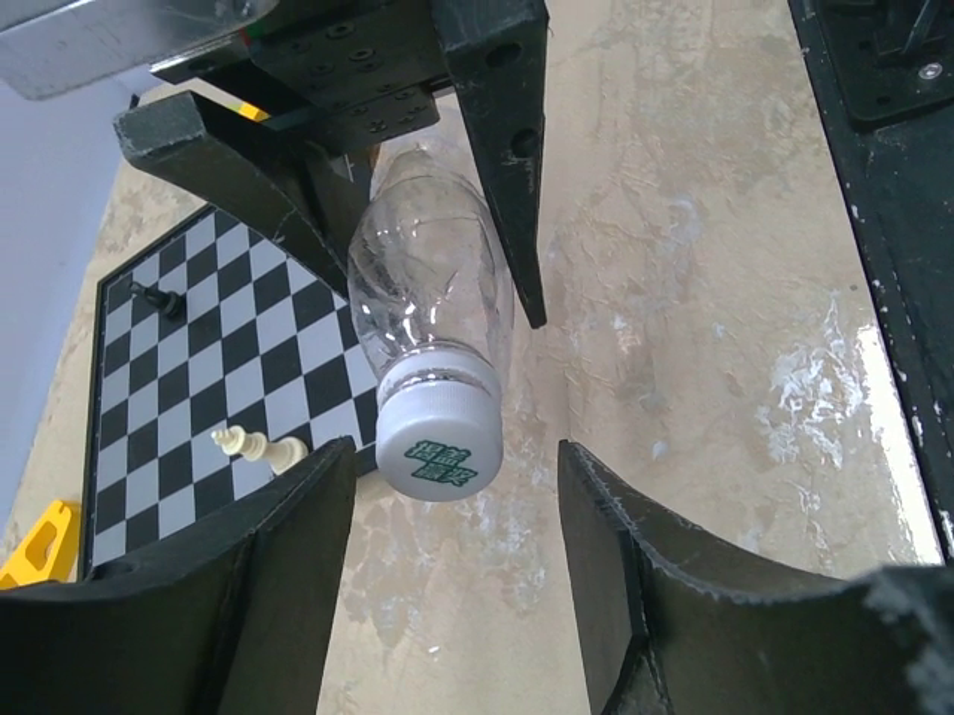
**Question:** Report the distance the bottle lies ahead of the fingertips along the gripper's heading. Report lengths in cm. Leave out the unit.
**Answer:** 4.0

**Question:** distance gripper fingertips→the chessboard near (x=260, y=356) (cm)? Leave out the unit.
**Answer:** 32.0

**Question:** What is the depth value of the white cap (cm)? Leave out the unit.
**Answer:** 12.5

